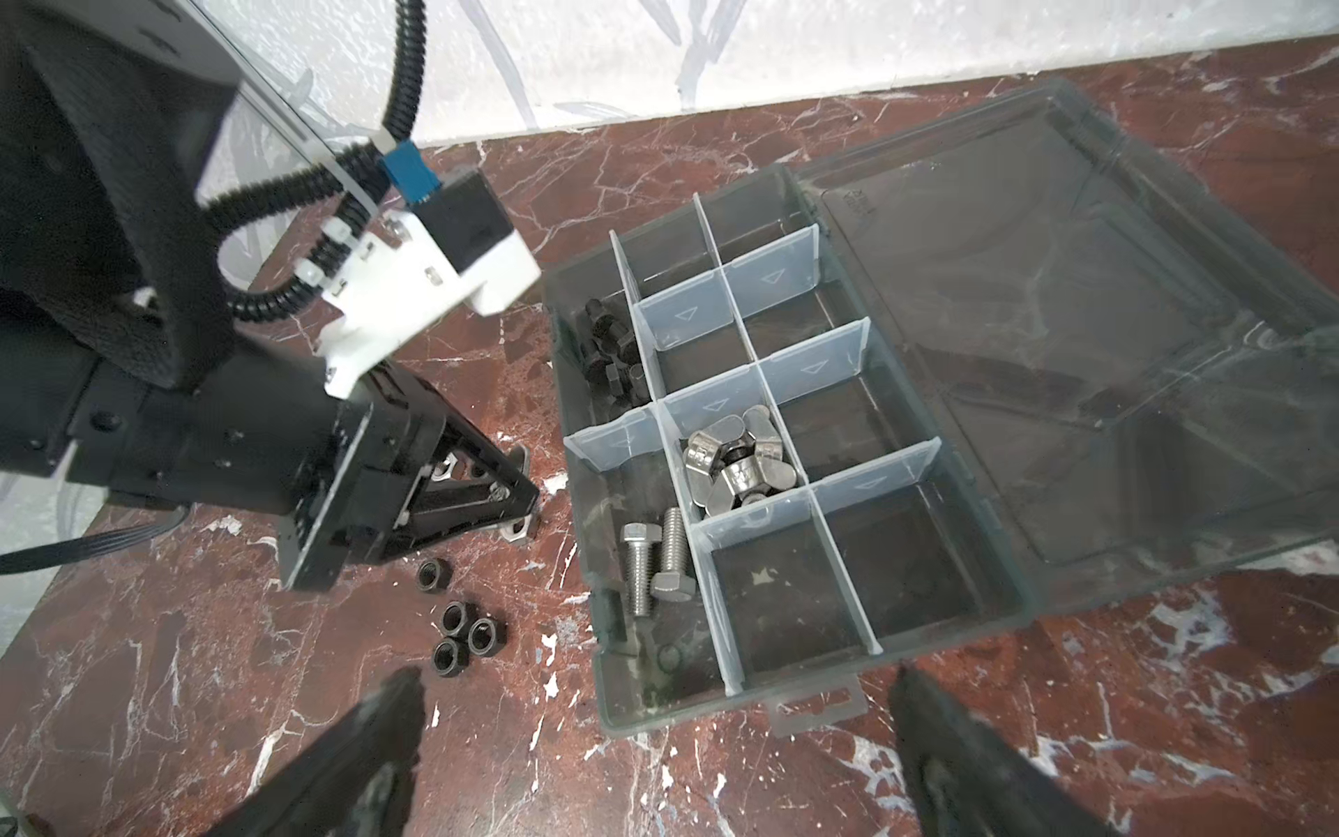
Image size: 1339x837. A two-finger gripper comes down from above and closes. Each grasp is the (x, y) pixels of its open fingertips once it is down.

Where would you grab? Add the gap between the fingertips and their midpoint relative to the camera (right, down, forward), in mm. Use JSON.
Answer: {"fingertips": [[463, 586], [477, 685]], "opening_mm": 62, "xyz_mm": [-122, 133, 316]}

